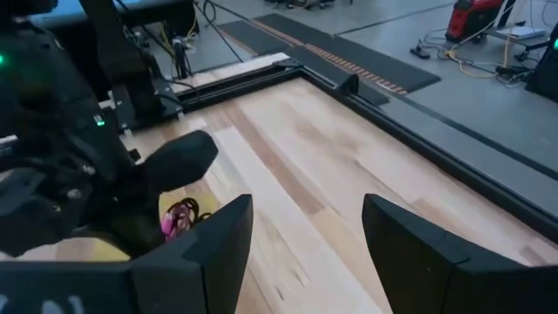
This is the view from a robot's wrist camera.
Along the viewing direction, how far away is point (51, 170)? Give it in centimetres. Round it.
Approximately 18 cm.
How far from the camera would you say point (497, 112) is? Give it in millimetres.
Approximately 2030 mm.
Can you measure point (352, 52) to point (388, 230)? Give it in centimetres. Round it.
Approximately 316 cm.
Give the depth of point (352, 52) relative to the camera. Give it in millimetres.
Approximately 2943 mm.
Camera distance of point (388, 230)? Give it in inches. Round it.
Approximately 3 in.
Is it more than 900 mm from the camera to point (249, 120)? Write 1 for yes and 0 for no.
0
